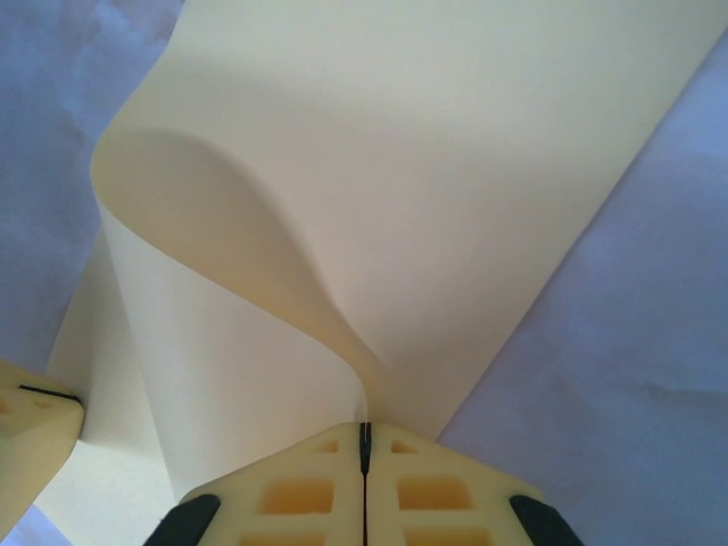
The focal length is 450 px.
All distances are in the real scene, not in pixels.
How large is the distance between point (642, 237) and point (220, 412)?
0.314 feet

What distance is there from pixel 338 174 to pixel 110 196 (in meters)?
0.06

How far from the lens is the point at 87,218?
0.11 metres

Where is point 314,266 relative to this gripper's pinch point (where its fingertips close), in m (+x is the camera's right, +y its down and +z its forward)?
(-0.011, -0.038, 0.001)

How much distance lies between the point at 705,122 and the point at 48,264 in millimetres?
149

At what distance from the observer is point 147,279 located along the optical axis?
0.11 metres

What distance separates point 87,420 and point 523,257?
12.0 centimetres

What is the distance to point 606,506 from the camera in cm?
8.2

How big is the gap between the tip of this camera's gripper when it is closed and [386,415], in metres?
0.008

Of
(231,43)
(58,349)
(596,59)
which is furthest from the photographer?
(58,349)

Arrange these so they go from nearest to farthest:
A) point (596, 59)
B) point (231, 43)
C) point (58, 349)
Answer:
1. point (596, 59)
2. point (231, 43)
3. point (58, 349)

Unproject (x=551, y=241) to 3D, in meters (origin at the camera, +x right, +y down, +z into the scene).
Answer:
(0.034, -0.007, 0.080)

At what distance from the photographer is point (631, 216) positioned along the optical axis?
76 millimetres

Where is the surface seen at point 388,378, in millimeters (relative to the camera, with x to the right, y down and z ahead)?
(5, 21, 92)

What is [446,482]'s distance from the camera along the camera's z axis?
7.1 cm

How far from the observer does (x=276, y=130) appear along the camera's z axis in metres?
0.09

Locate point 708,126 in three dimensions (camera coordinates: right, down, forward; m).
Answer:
(0.055, -0.024, 0.071)

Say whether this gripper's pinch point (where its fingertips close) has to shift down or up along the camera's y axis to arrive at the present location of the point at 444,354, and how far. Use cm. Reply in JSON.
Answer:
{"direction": "up", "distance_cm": 2.0}

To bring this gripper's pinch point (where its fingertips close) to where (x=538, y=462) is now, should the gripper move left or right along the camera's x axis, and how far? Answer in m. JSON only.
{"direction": "right", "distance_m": 0.033}

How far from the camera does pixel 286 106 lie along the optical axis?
0.09 metres

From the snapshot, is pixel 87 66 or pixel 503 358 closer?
pixel 503 358

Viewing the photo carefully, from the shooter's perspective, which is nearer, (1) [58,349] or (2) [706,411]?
(2) [706,411]

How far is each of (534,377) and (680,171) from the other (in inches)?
1.68

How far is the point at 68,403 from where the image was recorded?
4.49 inches

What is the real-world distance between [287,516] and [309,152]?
66 millimetres

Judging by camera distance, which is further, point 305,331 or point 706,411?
point 305,331

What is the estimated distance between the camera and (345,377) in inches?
3.74
